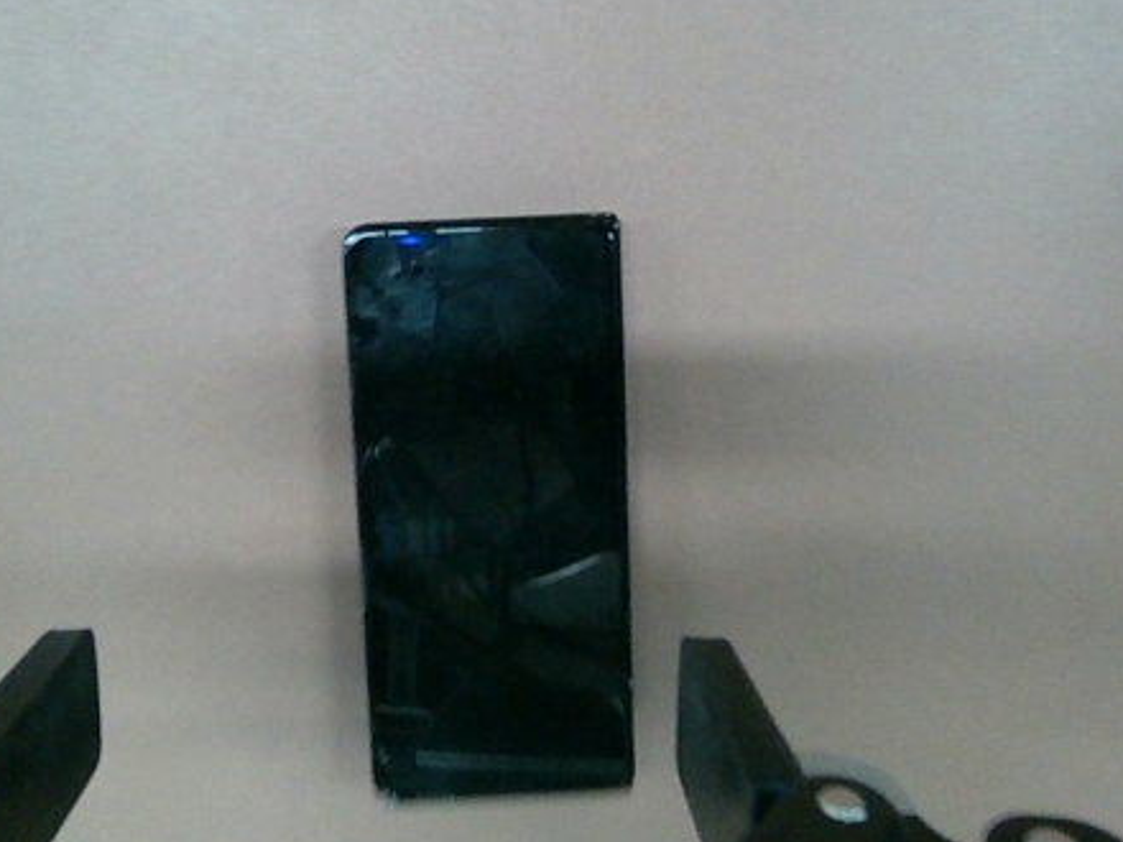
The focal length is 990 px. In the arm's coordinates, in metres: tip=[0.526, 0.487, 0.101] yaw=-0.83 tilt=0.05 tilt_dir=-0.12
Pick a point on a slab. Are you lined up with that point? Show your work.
Slab: pixel (488, 503)
Spot straight below the gripper: (405, 510)
Error right in the picture ≈ 0.021 m
Error up in the picture ≈ 0.001 m
Picture right, in the arm's axes = (cos(yaw), sin(yaw)) = (cos(-0.83), sin(-0.83)) = (0.675, -0.738)
Picture up, in the arm's axes = (-sin(yaw), cos(yaw)) = (0.738, 0.675)
Move = error right · picture right + error up · picture up = 0.021 · (0.675, -0.738) + 0.001 · (0.738, 0.675) = (0.015, -0.015) m
New position = tip + move = (0.526, 0.487) + (0.015, -0.015) = (0.541, 0.472) m
Distance to move = √(0.015² + (-0.015)²) = 0.021 m
Lined up (within 0.02 m)? 0.021 ≥ 0.02, so no
